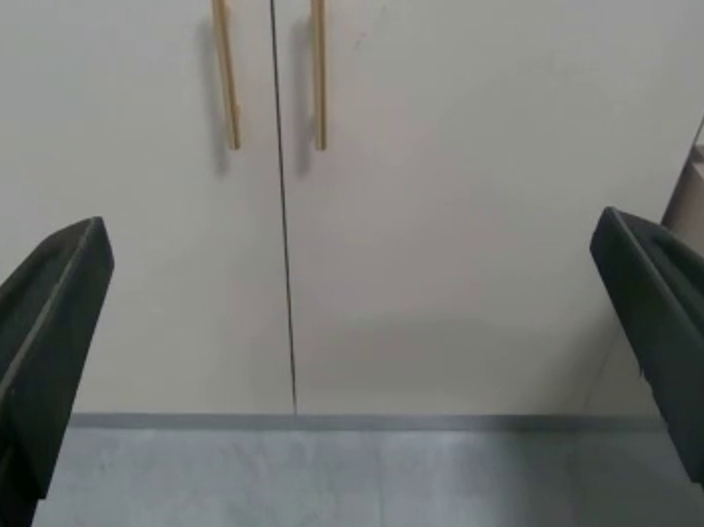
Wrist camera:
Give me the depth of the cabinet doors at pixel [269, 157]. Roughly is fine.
I'd estimate 25 inches.

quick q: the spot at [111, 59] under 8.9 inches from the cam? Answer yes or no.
No

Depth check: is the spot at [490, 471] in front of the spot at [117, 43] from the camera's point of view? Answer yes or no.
No

